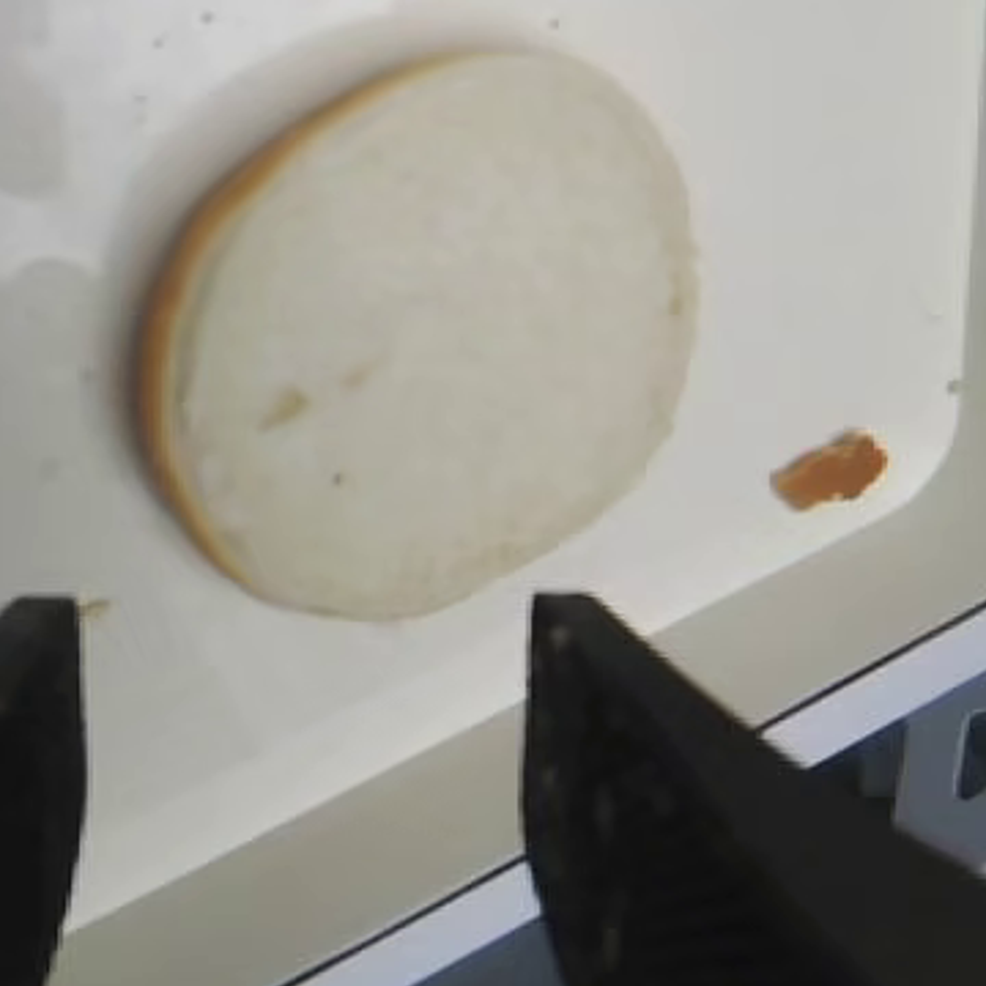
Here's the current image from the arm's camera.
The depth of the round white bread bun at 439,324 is 21.2 cm.
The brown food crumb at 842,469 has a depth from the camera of 26.9 cm.
